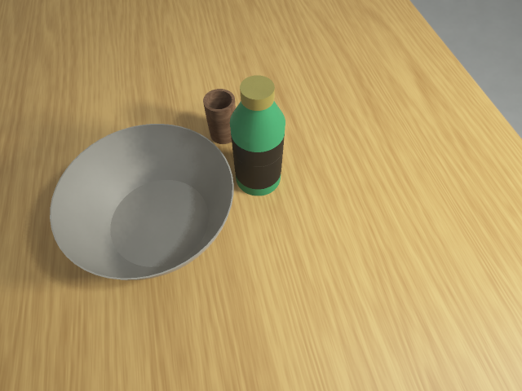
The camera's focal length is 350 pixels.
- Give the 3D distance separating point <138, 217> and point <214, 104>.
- 163 mm.
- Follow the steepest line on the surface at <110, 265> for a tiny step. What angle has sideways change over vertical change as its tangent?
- 30 deg.
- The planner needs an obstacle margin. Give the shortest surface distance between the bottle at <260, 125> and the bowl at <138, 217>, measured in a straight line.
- 12 mm.
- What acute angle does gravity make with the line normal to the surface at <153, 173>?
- 57 deg.
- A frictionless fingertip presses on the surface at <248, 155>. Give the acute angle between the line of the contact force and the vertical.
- 90 deg.
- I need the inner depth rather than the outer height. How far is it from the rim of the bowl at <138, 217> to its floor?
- 61 mm.
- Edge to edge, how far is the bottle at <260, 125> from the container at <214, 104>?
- 36 mm.
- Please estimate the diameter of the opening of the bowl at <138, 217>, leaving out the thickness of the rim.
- 168 mm.
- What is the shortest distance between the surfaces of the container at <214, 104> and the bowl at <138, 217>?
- 41 mm.
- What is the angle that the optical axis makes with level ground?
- 59 deg.
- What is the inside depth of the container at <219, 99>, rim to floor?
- 55 mm.
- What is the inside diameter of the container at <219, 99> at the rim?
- 30 mm.
